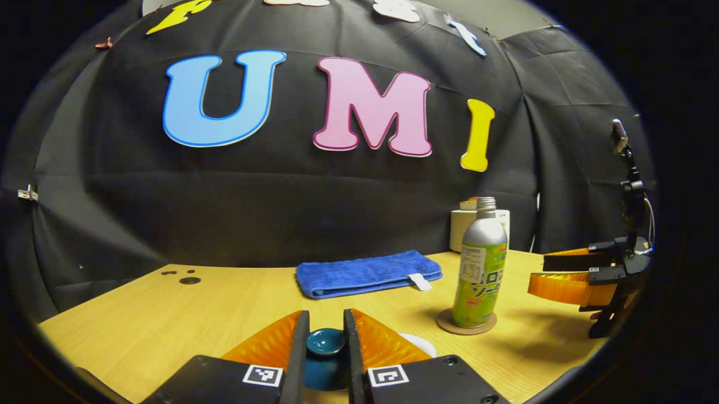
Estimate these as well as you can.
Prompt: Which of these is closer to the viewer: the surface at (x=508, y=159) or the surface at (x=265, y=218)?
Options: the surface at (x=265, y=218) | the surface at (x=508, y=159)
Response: the surface at (x=265, y=218)

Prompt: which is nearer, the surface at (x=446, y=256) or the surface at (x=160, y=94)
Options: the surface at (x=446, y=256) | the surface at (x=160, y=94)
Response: the surface at (x=160, y=94)

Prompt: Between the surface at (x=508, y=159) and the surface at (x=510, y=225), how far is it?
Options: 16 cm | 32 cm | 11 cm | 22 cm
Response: 32 cm

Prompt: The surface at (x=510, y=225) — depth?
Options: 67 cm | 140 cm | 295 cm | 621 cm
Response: 67 cm

